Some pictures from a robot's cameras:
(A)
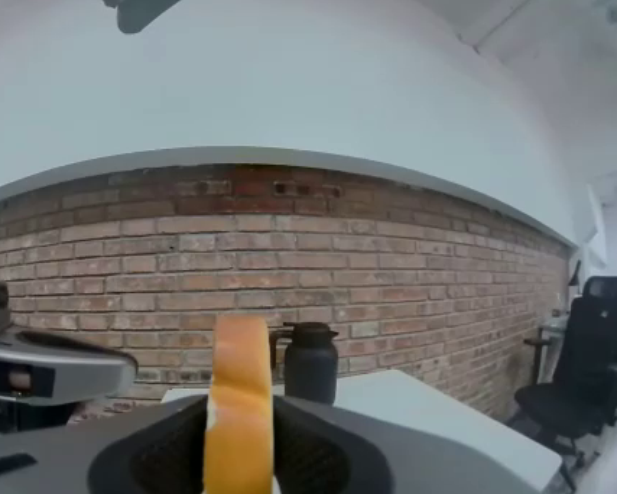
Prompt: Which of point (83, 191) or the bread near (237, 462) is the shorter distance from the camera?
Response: the bread near (237, 462)

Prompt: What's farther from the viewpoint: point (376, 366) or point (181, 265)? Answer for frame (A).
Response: point (376, 366)

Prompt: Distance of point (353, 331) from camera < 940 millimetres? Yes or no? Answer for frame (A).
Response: yes

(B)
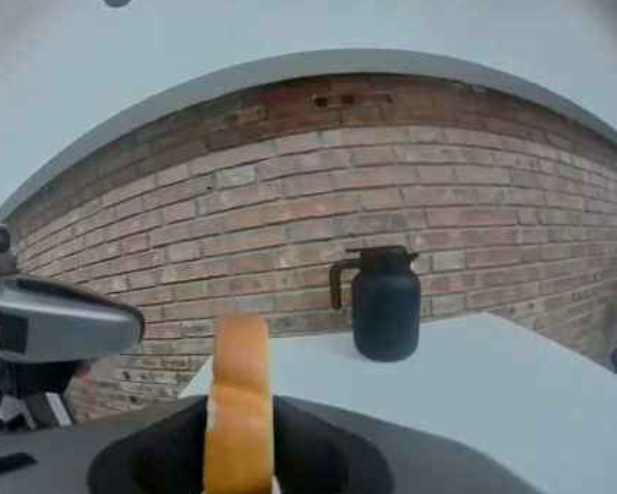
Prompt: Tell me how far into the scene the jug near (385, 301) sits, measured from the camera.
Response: 386 millimetres

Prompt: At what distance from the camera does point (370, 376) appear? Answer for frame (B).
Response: 348 millimetres

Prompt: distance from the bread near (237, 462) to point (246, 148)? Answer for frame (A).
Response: 604 millimetres

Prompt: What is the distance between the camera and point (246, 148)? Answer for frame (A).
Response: 538 millimetres

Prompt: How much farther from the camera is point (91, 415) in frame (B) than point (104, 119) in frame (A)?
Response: 86 millimetres

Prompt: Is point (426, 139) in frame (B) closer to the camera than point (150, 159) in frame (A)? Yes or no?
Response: no

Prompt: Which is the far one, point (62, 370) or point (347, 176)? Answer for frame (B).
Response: point (347, 176)

